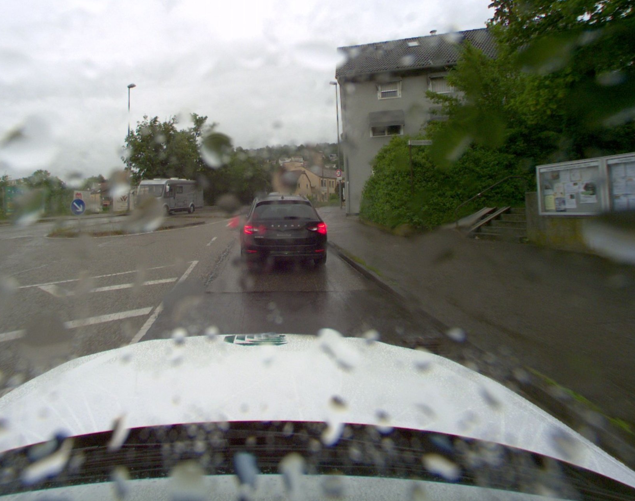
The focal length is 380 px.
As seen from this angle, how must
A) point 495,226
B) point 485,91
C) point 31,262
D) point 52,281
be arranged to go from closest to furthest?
point 52,281 → point 31,262 → point 495,226 → point 485,91

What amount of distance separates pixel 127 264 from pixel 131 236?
5.21 meters

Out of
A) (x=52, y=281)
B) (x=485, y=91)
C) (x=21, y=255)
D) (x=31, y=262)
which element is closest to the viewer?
(x=52, y=281)

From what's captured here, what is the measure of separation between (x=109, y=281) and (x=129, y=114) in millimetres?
25019

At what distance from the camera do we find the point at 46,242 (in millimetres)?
10464

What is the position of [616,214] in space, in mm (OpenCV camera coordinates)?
(5150, -721, 7765)

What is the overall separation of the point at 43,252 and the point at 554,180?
39.6 ft

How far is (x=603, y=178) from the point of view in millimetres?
7858

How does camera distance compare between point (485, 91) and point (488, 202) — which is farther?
point (485, 91)

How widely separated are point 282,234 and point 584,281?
4.44 meters

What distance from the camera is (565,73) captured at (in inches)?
290

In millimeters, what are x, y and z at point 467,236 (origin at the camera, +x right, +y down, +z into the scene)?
(4007, -473, 11510)

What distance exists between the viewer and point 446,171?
1251cm

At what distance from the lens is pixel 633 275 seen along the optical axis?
21.5 feet

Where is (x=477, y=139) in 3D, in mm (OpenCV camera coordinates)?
(5266, -3785, 13551)

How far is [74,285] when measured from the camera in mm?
5820

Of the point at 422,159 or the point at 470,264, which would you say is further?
the point at 422,159

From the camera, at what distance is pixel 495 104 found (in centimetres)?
1399

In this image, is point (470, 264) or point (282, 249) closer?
point (282, 249)

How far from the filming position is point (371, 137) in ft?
67.4

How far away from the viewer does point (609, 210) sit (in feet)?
25.9

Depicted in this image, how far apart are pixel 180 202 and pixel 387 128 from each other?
1535 centimetres

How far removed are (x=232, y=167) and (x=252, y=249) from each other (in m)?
42.1
